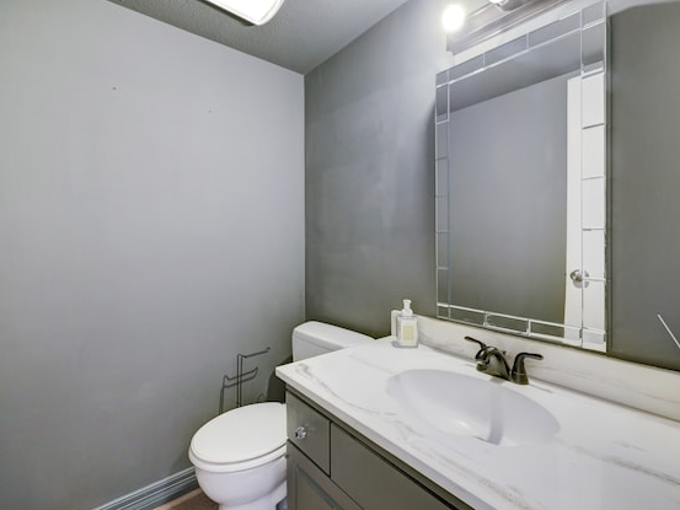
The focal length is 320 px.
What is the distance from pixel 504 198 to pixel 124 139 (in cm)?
160

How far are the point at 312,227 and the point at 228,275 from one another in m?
0.57

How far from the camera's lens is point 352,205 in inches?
65.4

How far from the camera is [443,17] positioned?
1.20 m

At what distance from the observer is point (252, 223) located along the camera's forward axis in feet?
5.94

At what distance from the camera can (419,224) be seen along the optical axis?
135 cm

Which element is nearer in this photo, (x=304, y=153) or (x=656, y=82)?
(x=656, y=82)

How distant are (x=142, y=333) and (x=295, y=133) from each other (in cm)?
138

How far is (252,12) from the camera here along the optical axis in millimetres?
1272

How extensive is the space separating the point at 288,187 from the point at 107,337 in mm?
1175

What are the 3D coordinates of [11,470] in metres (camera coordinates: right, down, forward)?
(-1.26, 0.83, 1.24)

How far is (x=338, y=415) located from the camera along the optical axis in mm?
786

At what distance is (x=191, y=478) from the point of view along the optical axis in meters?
1.62

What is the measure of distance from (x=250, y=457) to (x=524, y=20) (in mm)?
1802

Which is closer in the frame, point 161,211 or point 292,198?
point 161,211

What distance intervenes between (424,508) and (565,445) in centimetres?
31

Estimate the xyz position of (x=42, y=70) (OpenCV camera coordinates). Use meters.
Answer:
(-1.17, -0.72, 1.28)

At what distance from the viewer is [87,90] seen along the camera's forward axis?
1358 millimetres

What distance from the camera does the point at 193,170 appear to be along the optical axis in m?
1.61

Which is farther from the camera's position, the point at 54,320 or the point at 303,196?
the point at 303,196

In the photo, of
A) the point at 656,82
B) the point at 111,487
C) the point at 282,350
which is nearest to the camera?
the point at 656,82

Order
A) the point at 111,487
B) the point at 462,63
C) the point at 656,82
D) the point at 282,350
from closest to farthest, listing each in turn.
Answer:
the point at 656,82, the point at 462,63, the point at 111,487, the point at 282,350

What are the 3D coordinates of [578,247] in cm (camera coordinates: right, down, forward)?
(68, -2, 89)
